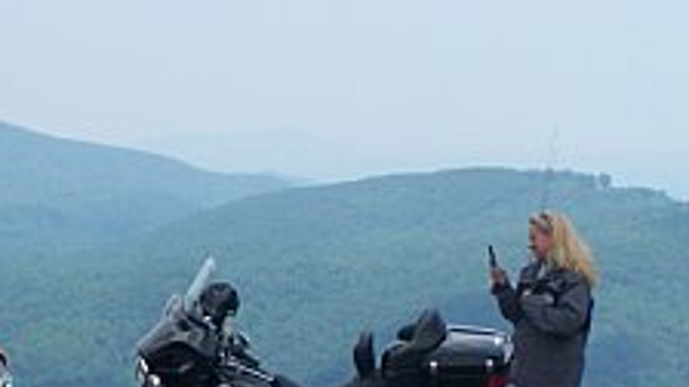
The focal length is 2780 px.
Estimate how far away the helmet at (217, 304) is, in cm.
1598.4
